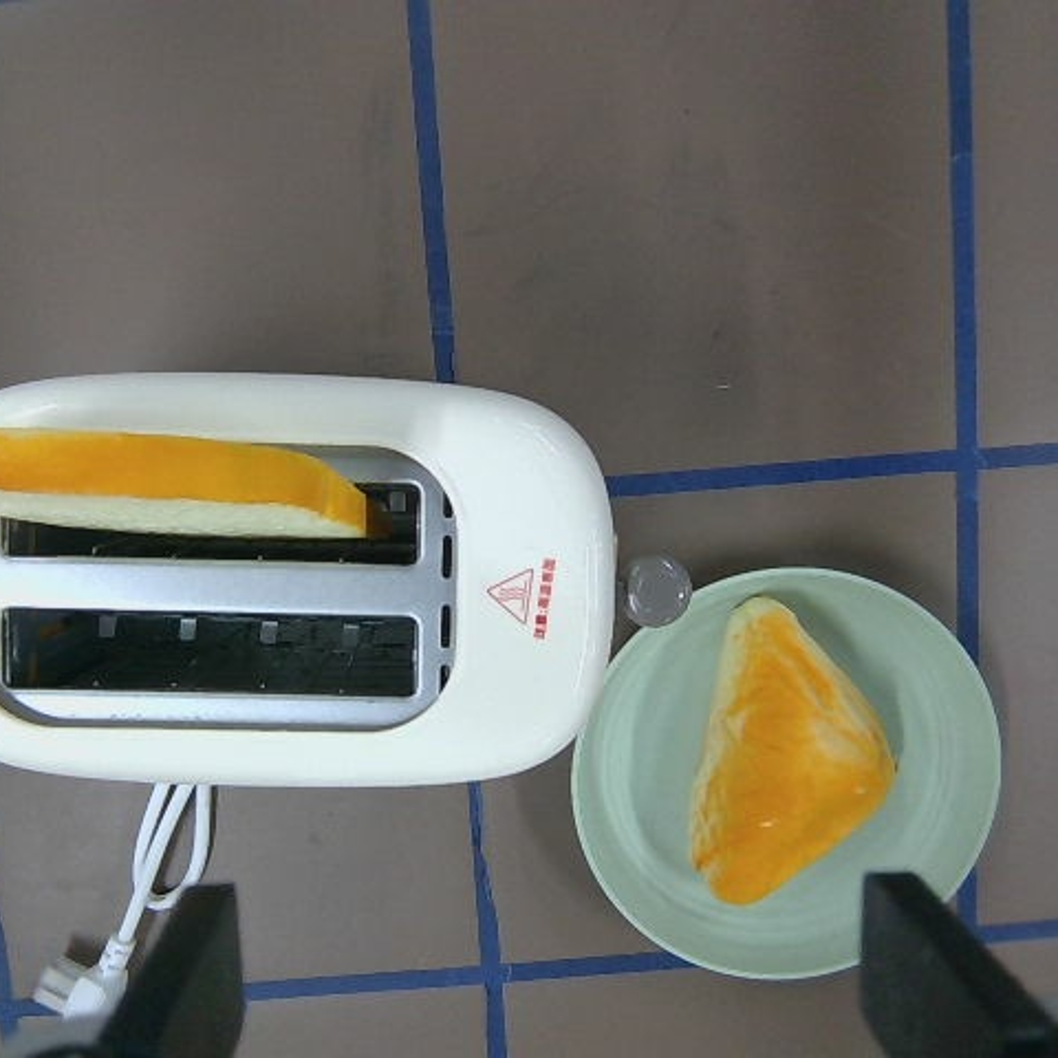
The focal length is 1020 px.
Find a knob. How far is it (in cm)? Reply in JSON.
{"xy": [655, 587], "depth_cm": 33.7}
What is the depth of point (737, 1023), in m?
0.519
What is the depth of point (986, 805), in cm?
48.0
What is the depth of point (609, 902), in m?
0.509
